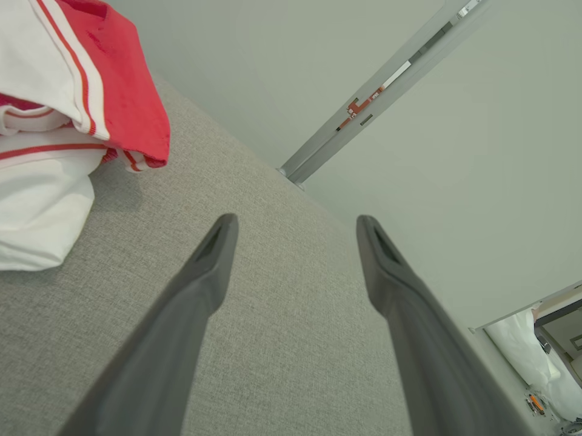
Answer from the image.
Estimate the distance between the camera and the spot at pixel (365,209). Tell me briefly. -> 33.0 inches, roughly.
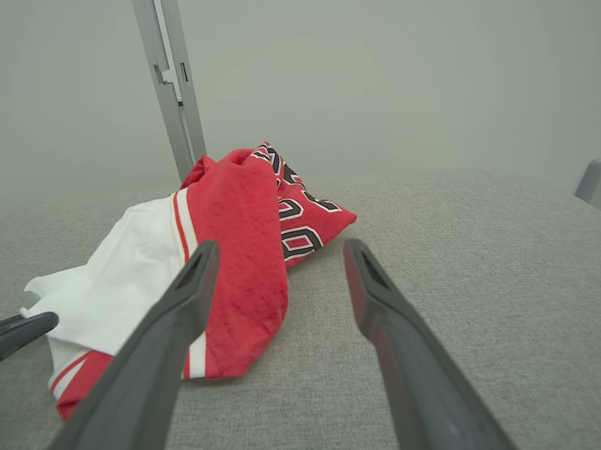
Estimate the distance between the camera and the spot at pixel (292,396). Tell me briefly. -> 6.9 inches, roughly.
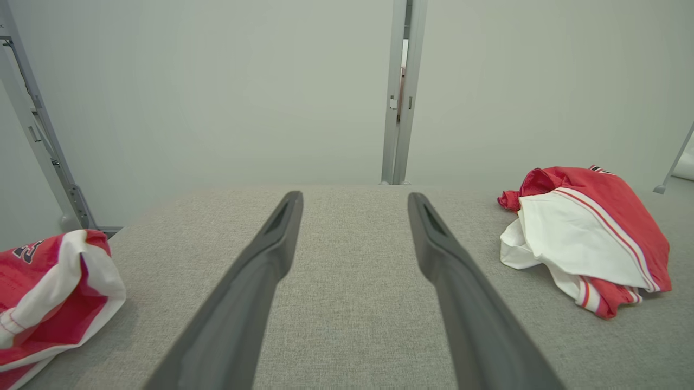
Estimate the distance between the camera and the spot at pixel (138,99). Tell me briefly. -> 27.3 inches, roughly.
